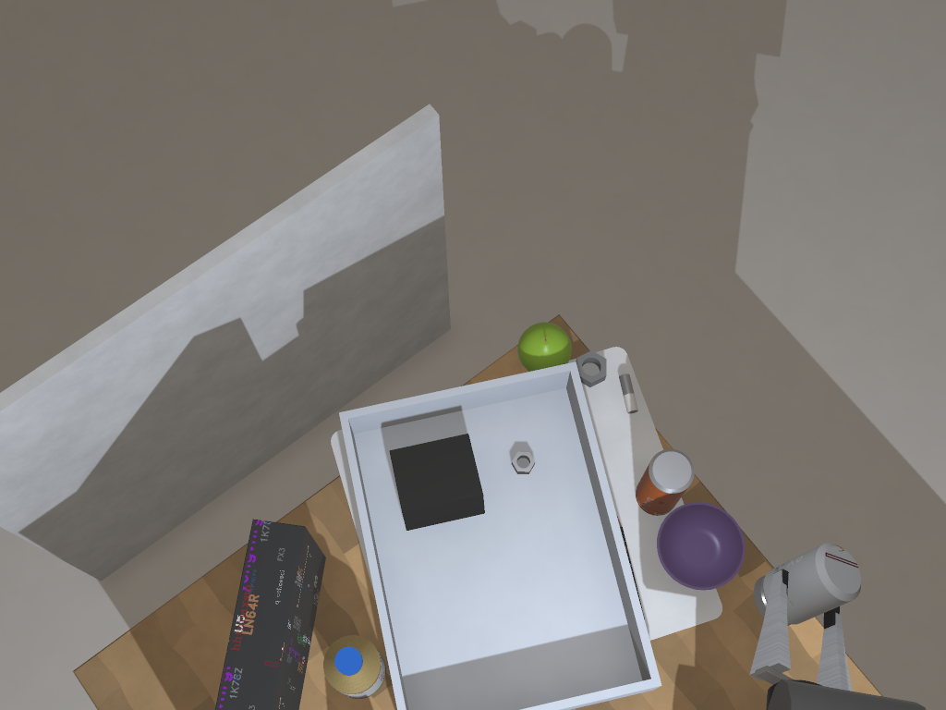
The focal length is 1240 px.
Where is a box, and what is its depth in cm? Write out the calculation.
Pixel: (437, 482)
Edge pixels: (397, 490), (478, 472)
Span in pixels = √((478 - 397)² + (490 - 472)²) = 83 px
True span ≈ 10.0 cm
Distance from the camera = focal length · true span / span in pixels = 1240 · 10.0 / 83 = 149.4 cm
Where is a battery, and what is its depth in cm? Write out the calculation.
Pixel: (628, 393)
Edge pixels: (623, 374), (633, 413)
Span in pixels = √((633 - 623)² + (413 - 374)²) = 40 px
True span ≈ 5.2 cm
Distance from the camera = focal length · true span / span in pixels = 1240 · 5.2 / 40 = 161.2 cm
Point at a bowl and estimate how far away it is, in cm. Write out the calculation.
Pixel: (700, 545)
Edge pixels: (657, 545), (745, 545)
Span in pixels = 745 - 657 = 88 px
True span ≈ 10.7 cm
Distance from the camera = focal length · true span / span in pixels = 1240 · 10.7 / 88 = 150.8 cm
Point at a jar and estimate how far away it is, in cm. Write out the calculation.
Pixel: (814, 582)
Edge pixels: (793, 558), (820, 614)
Span in pixels = √((820 - 793)² + (614 - 558)²) = 62 px
True span ≈ 6.0 cm
Distance from the camera = focal length · true span / span in pixels = 1240 · 6.0 / 62 = 120.0 cm
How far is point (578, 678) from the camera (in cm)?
148.9
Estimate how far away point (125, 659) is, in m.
1.50
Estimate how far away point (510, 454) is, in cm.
157.9
